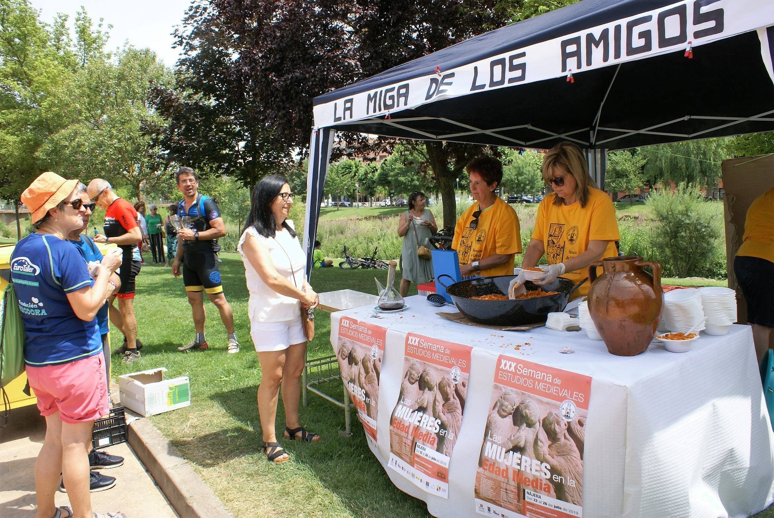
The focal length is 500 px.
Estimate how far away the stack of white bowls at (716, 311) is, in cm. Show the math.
Endpoints: (718, 286), (718, 335)
Real span ≈ 20.1 cm
Span in the image = 335 - 286 = 49 px
Distance = focal length · real span / span in the image = 500 · 20.1 / 49 = 205.1 cm
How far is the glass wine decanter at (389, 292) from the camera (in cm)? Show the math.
Endpoints: (389, 261), (399, 309)
Real span ≈ 29.5 cm
Span in the image = √((399 - 389)² + (309 - 261)²) = 49 px
Distance = focal length · real span / span in the image = 500 · 29.5 / 49 = 301.0 cm
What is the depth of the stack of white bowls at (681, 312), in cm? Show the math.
Endpoints: (683, 288), (683, 331)
Real span ≈ 17.7 cm
Span in the image = 331 - 288 = 43 px
Distance = focal length · real span / span in the image = 500 · 17.7 / 43 = 205.8 cm
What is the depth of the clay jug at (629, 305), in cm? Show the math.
Endpoints: (624, 256), (624, 356)
Real span ≈ 38.1 cm
Span in the image = 356 - 256 = 100 px
Distance = focal length · real span / span in the image = 500 · 38.1 / 100 = 190.5 cm
